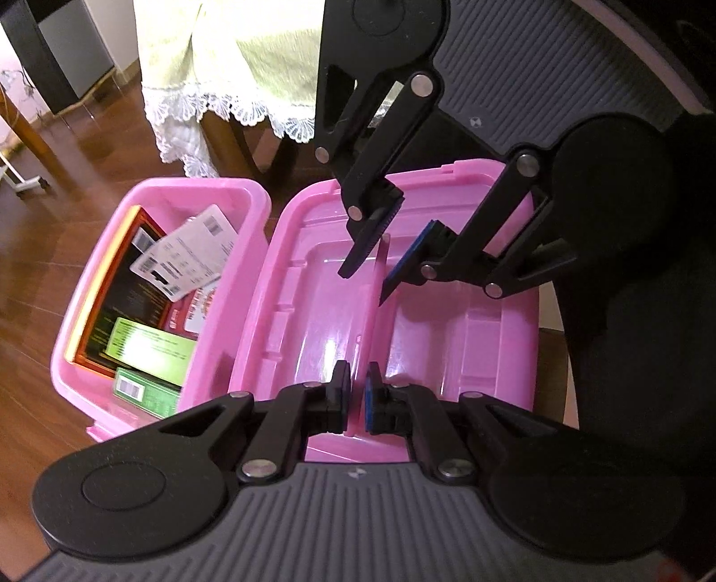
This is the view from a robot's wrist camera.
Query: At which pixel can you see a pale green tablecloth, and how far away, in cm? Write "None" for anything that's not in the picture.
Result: x=215, y=53, 30.4cm
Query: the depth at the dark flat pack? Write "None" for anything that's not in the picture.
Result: 29.2cm
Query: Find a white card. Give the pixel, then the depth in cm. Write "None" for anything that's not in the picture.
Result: x=188, y=255, 31.7cm
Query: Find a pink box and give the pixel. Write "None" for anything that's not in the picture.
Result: x=210, y=188
